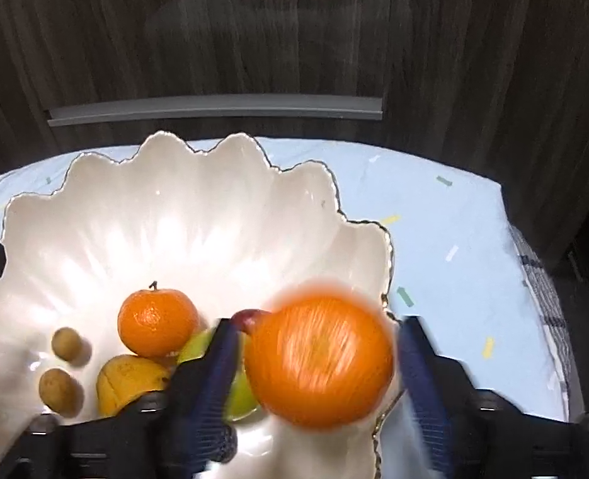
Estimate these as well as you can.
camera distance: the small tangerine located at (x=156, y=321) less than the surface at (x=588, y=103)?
Yes

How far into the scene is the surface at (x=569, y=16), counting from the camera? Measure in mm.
351 mm

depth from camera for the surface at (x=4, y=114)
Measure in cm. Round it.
58 cm

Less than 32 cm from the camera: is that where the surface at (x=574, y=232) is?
No

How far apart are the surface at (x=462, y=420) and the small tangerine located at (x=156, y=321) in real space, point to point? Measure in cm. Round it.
16 cm

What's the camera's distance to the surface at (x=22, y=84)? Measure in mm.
525 mm

